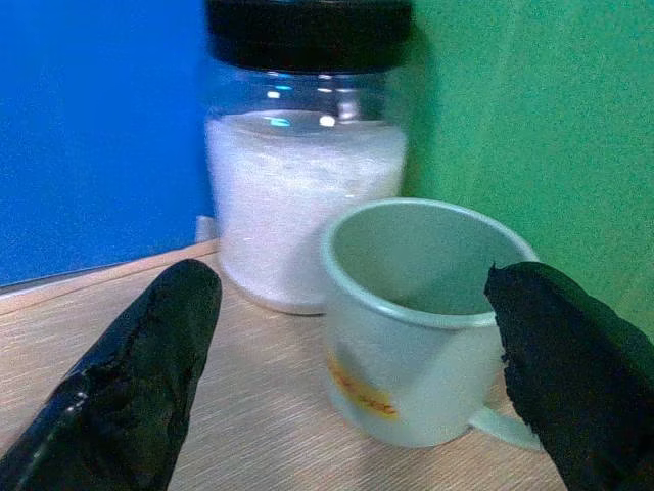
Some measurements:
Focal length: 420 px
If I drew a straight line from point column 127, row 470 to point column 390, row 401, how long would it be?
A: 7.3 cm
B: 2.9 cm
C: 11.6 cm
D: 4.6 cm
C
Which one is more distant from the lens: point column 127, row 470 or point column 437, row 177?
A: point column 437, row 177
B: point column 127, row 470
A
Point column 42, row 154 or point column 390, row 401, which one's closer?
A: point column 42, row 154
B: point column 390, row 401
B
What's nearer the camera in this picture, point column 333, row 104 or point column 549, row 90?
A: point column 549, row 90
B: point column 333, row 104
A
